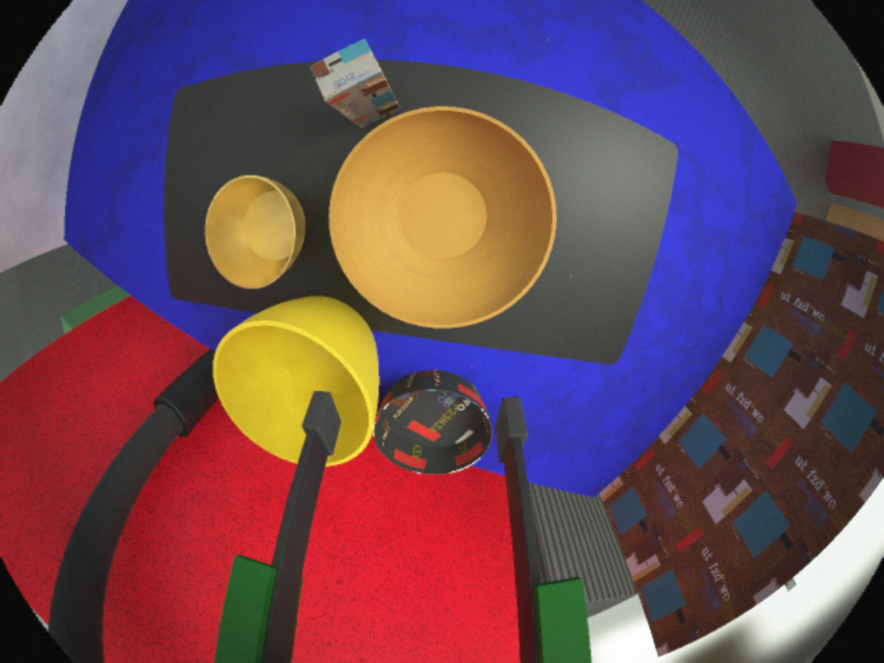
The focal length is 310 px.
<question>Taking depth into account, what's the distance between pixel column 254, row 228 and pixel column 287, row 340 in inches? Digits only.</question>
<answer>5.2</answer>
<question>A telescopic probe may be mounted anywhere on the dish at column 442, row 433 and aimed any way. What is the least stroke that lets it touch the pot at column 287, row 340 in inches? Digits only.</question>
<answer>0.5</answer>
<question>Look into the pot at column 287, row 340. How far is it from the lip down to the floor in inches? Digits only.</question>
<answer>3.9</answer>
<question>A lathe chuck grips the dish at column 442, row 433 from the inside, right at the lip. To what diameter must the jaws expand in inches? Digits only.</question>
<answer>5.2</answer>
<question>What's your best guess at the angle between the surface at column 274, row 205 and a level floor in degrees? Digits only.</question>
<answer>0</answer>
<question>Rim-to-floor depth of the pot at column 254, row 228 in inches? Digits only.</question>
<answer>2.0</answer>
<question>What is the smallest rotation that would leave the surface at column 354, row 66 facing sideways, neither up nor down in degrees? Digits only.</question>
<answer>90</answer>
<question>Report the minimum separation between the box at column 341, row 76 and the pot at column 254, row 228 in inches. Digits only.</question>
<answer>3.1</answer>
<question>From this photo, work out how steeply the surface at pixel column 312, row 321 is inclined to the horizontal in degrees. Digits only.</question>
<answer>86</answer>
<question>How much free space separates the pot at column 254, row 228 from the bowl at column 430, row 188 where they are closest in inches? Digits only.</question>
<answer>1.3</answer>
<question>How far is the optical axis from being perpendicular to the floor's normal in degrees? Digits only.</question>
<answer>65</answer>
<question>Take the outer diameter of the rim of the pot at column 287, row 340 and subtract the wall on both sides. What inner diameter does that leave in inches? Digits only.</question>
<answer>5.9</answer>
